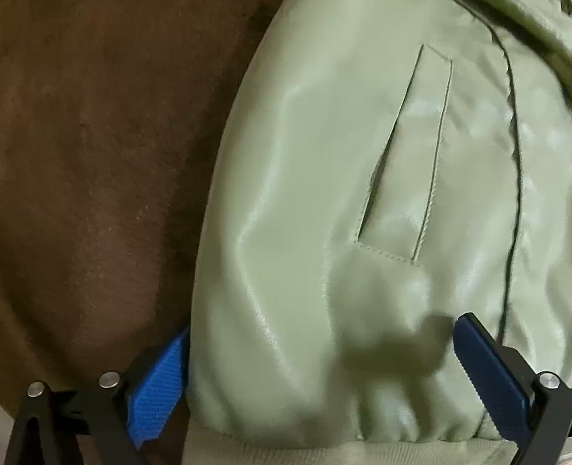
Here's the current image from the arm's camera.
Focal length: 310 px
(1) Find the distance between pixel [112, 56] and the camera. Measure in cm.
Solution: 11.2 centimetres.
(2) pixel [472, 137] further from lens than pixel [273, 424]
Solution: Yes.
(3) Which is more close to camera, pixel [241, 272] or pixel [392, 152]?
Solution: Pixel [241, 272].
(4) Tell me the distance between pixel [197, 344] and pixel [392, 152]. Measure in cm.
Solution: 10.0 centimetres.
